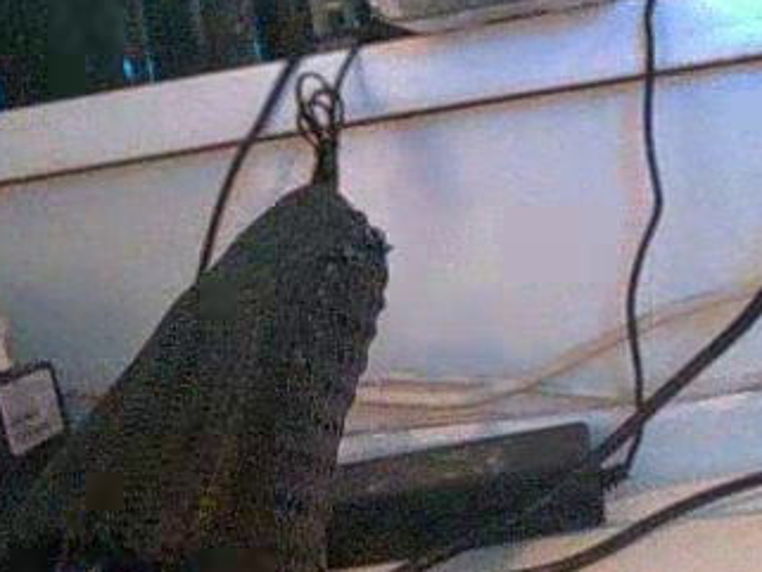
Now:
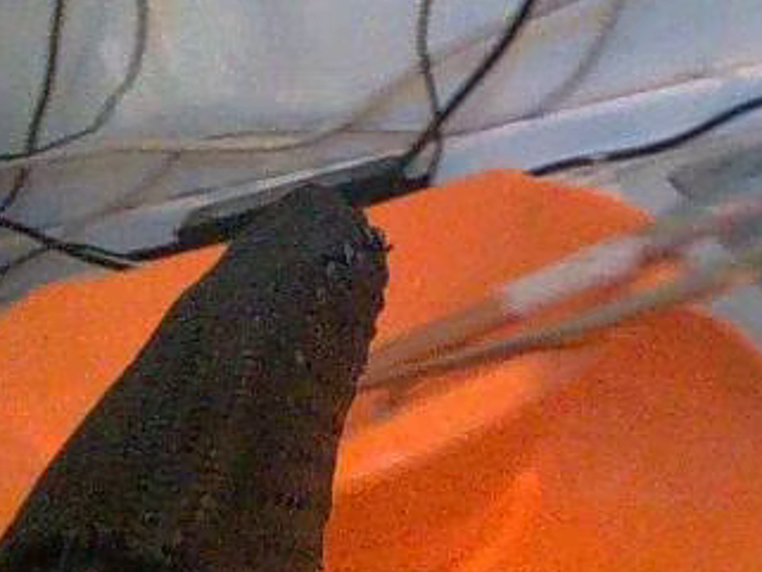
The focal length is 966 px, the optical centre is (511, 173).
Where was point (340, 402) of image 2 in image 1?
on the gripper
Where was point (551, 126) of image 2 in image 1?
out of view
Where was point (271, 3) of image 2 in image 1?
[455, 231]
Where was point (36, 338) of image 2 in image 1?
out of view
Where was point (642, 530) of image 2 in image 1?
out of view
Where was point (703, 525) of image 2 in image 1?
out of view
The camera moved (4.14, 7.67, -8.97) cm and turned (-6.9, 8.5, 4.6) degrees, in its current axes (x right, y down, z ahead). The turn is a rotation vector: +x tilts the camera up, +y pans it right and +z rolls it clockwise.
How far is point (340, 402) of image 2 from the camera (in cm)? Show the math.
Same point in image 1: it moves with the camera, so can't triangulate
Depth by eye ≈ 9.3 cm
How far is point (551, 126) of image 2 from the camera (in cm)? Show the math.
Same point in image 1: out of view, so can't triangulate
Depth by eye ≈ 58.2 cm
